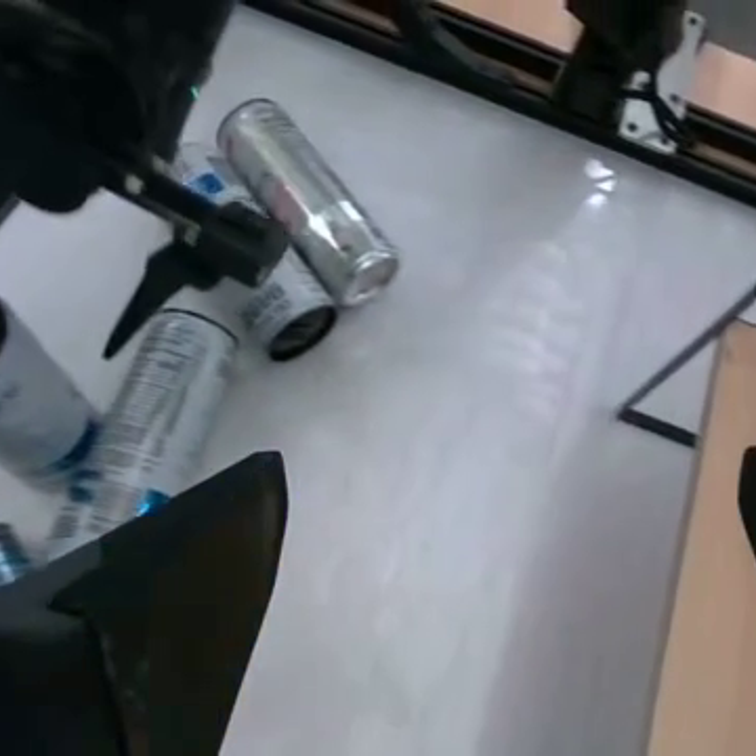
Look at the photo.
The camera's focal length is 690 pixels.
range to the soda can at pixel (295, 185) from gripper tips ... 39.8 centimeters.
